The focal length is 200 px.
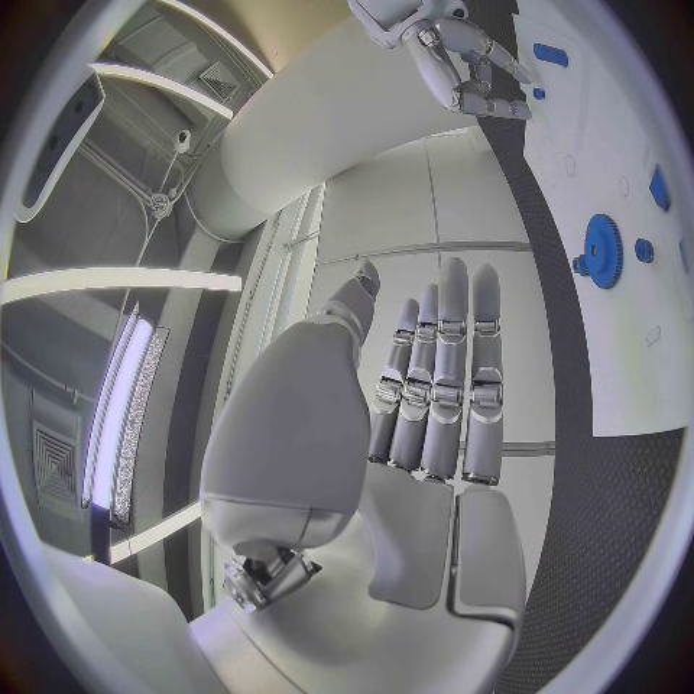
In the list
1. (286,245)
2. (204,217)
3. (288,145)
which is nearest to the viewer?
(288,145)

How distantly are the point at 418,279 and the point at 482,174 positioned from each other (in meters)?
0.87

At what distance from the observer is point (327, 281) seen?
130.3 centimetres

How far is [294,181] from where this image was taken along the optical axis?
1312 millimetres

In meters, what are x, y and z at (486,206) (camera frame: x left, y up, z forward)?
(-0.864, 0.725, 0.937)

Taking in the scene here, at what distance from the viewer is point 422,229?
1086 mm

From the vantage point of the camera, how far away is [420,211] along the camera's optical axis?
1124 mm

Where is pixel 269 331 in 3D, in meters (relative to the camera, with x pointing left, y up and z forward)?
(0.752, 0.135, 1.769)

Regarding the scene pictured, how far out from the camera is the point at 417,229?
1.10m

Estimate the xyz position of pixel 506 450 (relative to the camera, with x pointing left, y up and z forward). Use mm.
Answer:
(-693, -355, 659)

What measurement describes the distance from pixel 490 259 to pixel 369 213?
2.810 ft

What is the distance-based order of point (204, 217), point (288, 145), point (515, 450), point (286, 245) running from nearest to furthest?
point (515, 450)
point (288, 145)
point (204, 217)
point (286, 245)

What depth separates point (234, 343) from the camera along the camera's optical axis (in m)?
1.47

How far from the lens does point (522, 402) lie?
681 mm

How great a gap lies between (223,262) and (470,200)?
2.11m

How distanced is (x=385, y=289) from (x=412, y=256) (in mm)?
236

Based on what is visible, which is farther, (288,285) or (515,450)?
(288,285)

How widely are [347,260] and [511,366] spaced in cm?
108.2

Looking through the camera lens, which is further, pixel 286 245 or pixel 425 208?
pixel 286 245

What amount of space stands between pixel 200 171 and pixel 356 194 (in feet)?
4.61

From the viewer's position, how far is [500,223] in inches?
34.67

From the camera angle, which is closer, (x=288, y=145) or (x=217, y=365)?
(x=288, y=145)

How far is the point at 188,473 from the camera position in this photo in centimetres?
116.8
